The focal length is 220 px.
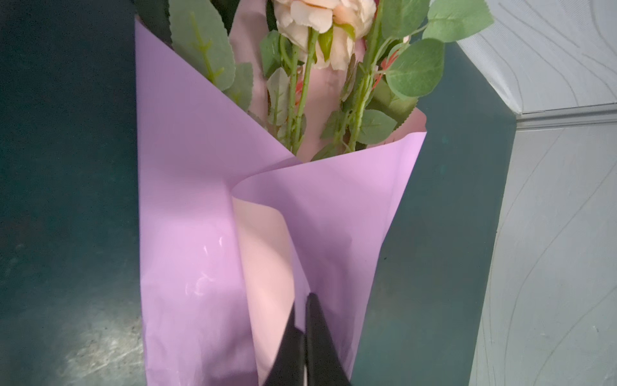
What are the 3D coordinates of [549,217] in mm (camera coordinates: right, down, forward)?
(509, 60, 449)

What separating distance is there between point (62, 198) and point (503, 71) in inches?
22.84

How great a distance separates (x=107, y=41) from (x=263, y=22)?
9.9 centimetres

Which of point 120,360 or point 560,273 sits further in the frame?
point 560,273

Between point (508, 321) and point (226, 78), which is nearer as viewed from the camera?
point (226, 78)

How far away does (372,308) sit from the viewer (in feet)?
0.890

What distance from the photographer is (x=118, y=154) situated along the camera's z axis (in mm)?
128

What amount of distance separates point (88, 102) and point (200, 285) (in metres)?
0.122

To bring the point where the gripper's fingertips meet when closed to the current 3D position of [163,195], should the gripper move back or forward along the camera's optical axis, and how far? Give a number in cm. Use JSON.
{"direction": "forward", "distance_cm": 4.2}

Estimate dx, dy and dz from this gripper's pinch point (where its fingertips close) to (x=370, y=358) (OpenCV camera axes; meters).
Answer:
(0.085, 0.158, 0.186)

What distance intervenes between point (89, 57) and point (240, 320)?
0.599ft

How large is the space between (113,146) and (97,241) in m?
0.053

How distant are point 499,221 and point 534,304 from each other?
6.59 inches

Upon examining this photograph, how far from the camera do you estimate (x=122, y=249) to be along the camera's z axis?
0.133 m

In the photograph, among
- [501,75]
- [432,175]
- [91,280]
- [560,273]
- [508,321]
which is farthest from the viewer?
[508,321]

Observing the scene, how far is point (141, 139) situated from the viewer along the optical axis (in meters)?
0.128

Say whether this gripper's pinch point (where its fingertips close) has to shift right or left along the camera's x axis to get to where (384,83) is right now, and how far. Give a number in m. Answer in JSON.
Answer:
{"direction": "right", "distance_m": 0.059}

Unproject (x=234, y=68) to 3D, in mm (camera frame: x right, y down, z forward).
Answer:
(-45, -70, 137)

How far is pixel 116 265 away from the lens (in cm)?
13.2

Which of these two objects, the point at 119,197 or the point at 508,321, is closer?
the point at 119,197

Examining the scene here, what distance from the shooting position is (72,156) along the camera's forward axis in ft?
0.386

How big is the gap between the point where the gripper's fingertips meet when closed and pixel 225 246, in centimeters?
8.4

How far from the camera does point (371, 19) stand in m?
0.145

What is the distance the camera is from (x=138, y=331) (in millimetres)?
142

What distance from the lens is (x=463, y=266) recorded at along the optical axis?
16.03 inches

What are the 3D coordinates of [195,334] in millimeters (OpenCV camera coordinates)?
(-79, 99, 155)

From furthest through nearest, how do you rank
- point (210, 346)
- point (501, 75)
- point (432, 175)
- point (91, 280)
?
point (501, 75)
point (432, 175)
point (210, 346)
point (91, 280)
